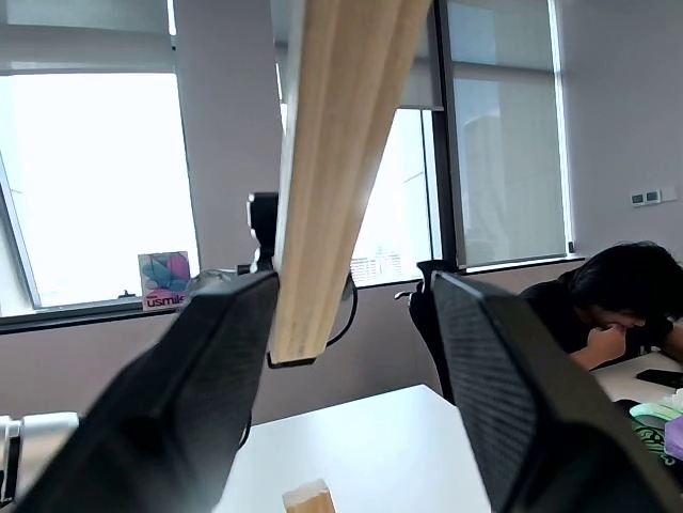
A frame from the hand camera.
Find the depth of pixel column 401, row 400. 894 millimeters
If I'm looking through this camera, how far away is pixel column 292, row 90? 92 millimeters
Answer this for the image: pixel column 635, row 323 closer to the camera than pixel column 482, row 392? no
What is the true 3D distance from pixel column 635, row 323 to pixel column 401, row 400? 688 millimeters
Find the distance between pixel column 480, row 364 and the camera. 75 millimeters
Where along the depth axis is pixel column 506, row 491, counting from the camera? 66 millimeters
